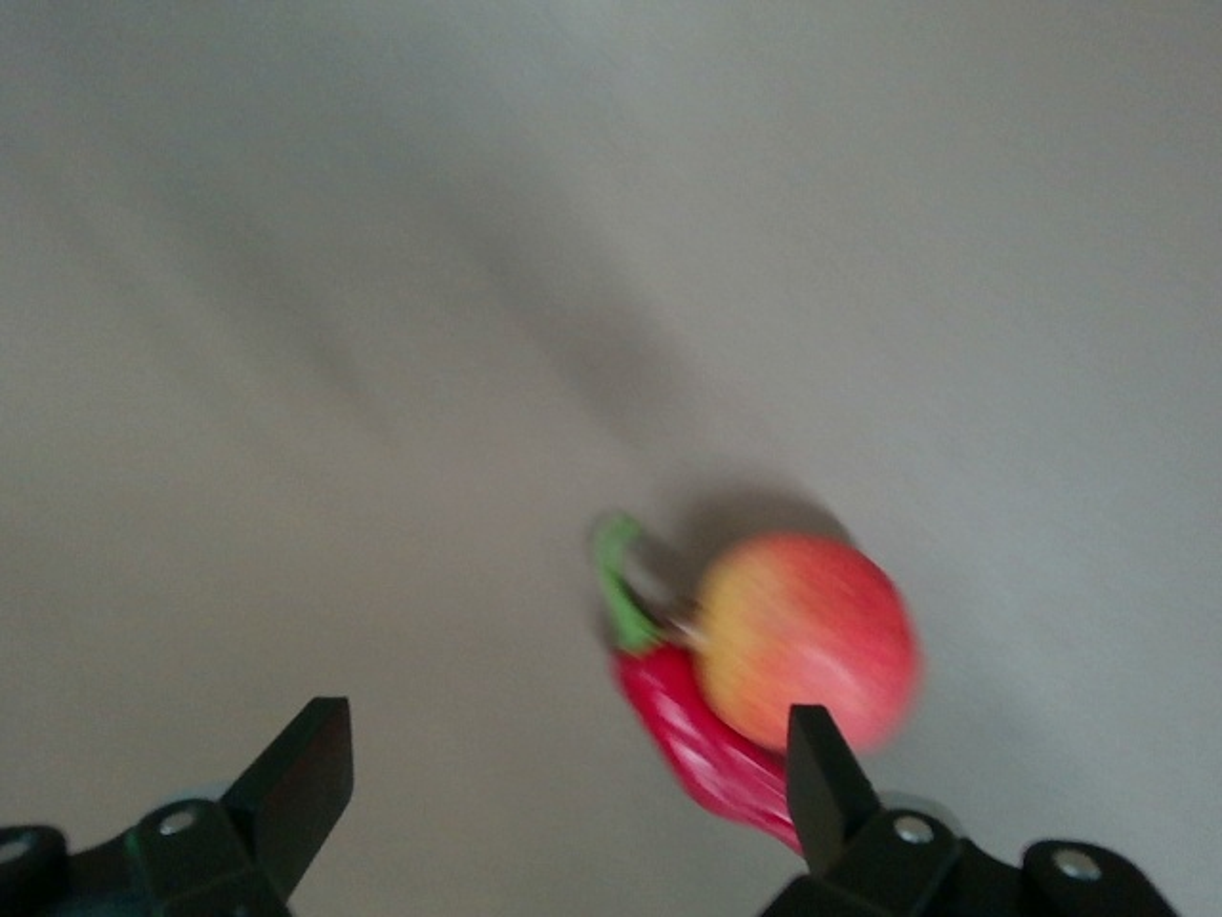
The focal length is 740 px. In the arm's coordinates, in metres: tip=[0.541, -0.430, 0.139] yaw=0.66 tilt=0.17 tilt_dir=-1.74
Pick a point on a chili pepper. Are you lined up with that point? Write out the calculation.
Chili pepper: pixel (732, 774)
Going straight down, the gripper lands at: (634, 549)
Offset right in the image ~ 0.040 m
Offset up in the image ~ -0.079 m
Image right, in the arm's axes = (cos(yaw), sin(yaw)) = (cos(0.66), sin(0.66)) = (0.790, 0.613)
Image up, in the arm's axes = (-sin(yaw), cos(yaw)) = (-0.613, 0.790)
Move = offset right * image right + offset up * image up = 0.040 * (0.790, 0.613) + (-0.079) * (-0.613, 0.790) = (0.080, -0.038) m
Goal = tip + move = (0.541, -0.430) + (0.080, -0.038) = (0.621, -0.468) m
Distance to move = sqrt(0.080**2 + (-0.038)**2) = 0.089 m
Lined up (within 0.02 m)? 0.089 >= 0.02, so no
